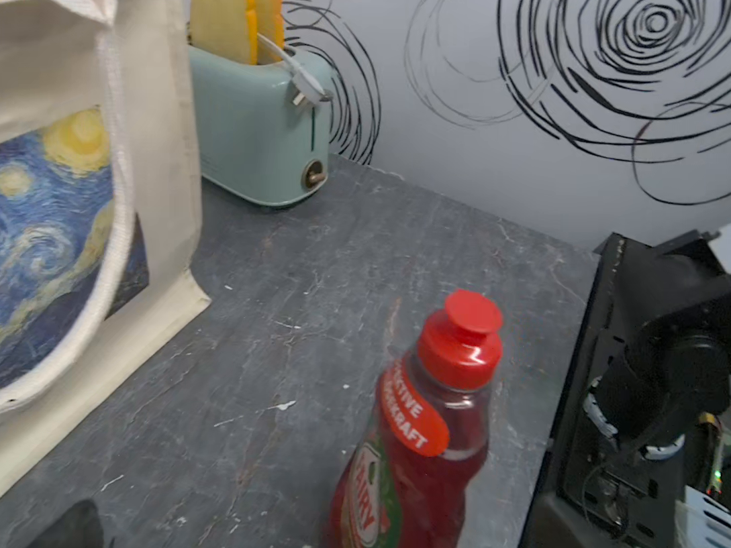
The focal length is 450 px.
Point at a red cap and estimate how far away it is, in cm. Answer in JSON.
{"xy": [460, 345], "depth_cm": 16.5}
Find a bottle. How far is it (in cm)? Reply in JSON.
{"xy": [397, 513], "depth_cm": 19.7}
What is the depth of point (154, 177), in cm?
33.7
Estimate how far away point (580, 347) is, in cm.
45.6
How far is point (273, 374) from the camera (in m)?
0.40
